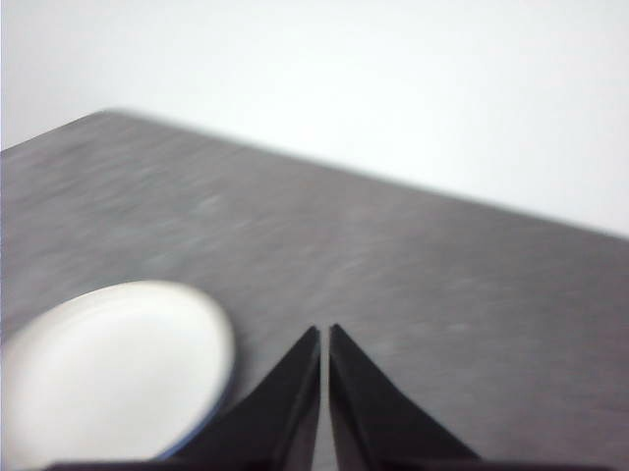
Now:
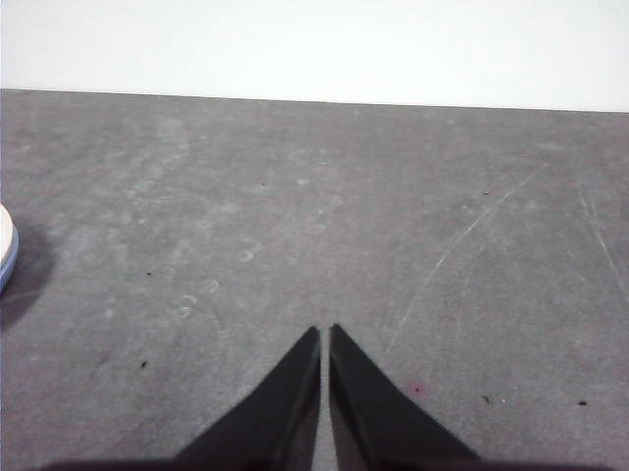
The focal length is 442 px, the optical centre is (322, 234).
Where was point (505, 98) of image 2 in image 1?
out of view
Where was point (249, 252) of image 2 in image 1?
hidden
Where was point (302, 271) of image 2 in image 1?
hidden
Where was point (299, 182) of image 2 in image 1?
[462, 328]
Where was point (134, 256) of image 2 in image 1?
hidden
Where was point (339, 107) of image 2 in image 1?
[520, 221]
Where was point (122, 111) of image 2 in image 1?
[318, 191]
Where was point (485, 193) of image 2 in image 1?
out of view
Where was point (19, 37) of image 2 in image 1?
[249, 108]
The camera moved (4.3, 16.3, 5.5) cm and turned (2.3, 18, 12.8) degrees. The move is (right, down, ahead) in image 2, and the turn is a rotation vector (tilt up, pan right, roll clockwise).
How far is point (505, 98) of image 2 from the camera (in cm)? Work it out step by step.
In image 1: out of view, so can't triangulate
Estimated depth: about 68.2 cm
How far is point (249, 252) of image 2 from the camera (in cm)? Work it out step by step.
In image 1: hidden, so can't triangulate
Estimated depth: about 35.8 cm
